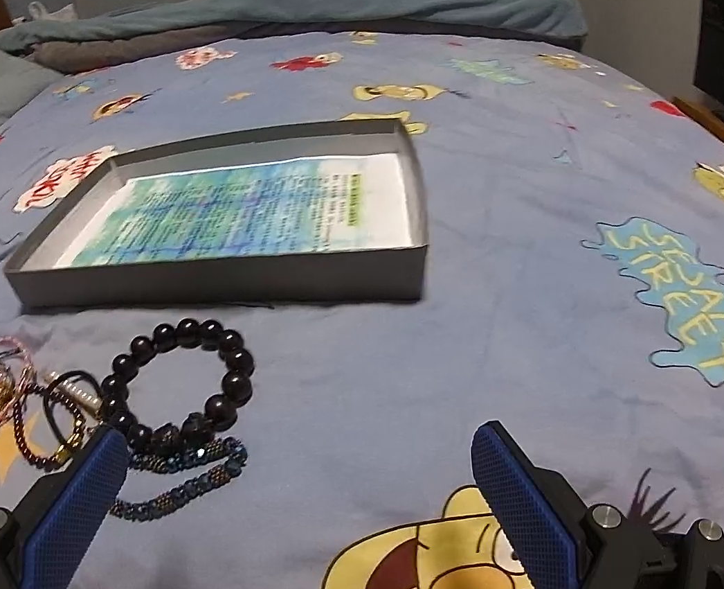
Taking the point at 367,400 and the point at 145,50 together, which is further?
the point at 145,50

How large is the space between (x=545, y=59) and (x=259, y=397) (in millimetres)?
939

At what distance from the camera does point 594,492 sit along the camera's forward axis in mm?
147

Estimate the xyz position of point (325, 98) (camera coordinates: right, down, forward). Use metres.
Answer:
(-0.042, -0.266, 0.534)

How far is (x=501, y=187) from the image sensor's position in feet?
1.10

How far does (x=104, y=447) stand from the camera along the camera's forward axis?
3.34 inches

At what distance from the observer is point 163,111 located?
556 mm

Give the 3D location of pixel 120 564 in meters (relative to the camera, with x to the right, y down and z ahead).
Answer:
(-0.094, 0.111, 0.127)

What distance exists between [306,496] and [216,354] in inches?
3.62

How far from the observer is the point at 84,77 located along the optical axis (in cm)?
83.5

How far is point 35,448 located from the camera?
164 millimetres

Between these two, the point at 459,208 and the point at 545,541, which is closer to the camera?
the point at 545,541

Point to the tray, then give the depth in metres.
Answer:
[225,280], 0.225 metres

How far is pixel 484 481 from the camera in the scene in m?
0.11

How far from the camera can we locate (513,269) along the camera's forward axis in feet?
0.84

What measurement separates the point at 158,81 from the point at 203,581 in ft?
2.81

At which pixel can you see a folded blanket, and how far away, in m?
(302, 10), 0.964 m

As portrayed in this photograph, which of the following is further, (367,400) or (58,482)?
(367,400)

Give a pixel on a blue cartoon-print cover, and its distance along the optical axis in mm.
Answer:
[509,343], 211 mm

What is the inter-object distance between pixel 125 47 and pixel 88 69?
136 mm

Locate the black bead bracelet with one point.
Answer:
(181, 384)
